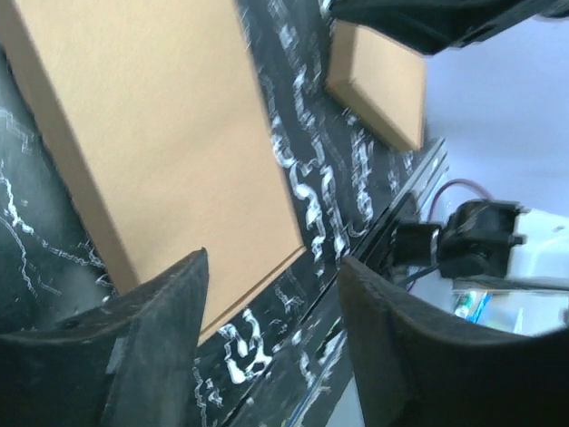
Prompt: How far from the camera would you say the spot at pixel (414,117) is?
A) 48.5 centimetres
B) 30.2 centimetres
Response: A)

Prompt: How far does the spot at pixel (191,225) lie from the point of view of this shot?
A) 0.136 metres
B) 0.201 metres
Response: B)

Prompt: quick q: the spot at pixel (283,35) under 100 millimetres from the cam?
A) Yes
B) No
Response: B)

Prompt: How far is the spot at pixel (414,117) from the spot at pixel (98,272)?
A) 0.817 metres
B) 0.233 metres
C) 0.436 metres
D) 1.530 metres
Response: C)

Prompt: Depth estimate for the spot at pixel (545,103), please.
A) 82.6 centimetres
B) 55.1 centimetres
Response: B)

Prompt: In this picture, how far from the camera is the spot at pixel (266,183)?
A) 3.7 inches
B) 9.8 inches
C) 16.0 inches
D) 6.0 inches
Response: B)

